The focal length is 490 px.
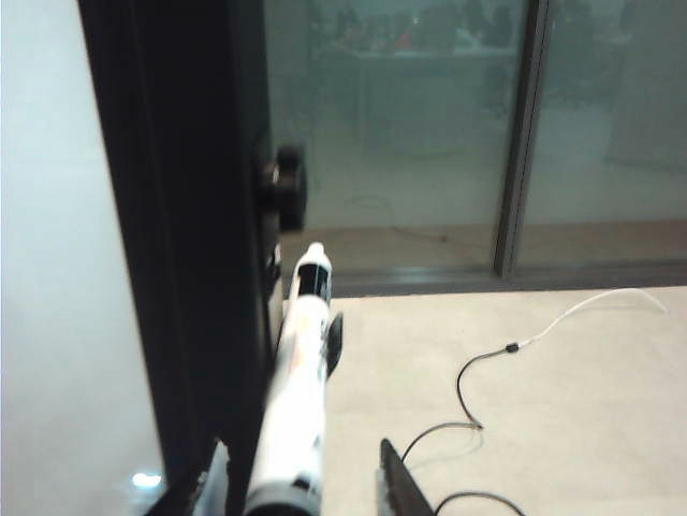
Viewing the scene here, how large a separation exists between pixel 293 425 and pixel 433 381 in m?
1.389

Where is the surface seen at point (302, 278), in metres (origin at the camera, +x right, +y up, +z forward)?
(-0.017, -0.008, 0.172)

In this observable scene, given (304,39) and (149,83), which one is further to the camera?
(304,39)

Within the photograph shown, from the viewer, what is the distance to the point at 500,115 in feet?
5.623

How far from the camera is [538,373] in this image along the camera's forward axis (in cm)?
146.8

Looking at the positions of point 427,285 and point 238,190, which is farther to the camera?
point 427,285

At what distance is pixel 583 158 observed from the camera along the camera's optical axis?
1.776 meters

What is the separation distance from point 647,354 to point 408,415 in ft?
2.714

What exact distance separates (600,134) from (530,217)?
368mm

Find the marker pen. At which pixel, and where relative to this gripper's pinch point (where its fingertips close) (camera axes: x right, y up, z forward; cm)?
(298, 367), offset (-0.4, 0.8, 3.3)

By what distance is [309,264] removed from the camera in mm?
181

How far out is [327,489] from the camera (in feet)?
3.616

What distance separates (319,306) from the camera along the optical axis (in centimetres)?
15.7

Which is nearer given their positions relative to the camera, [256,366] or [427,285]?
[256,366]

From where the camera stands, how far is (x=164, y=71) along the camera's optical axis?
0.313 ft

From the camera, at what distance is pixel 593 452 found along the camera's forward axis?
46.99 inches

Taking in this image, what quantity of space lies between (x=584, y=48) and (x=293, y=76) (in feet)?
3.165

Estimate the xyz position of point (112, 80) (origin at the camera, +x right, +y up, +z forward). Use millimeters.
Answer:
(-50, 37, 103)
